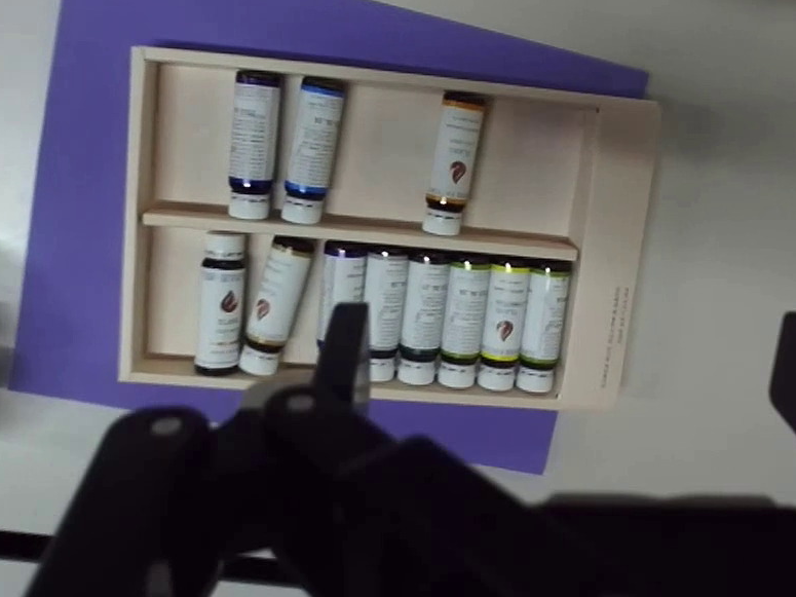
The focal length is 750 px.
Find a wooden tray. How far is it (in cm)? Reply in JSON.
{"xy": [566, 155], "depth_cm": 44.6}
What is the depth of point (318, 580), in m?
0.108
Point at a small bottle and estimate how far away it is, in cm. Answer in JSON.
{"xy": [319, 112], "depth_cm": 40.3}
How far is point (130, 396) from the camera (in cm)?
44.1
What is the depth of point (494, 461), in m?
0.479
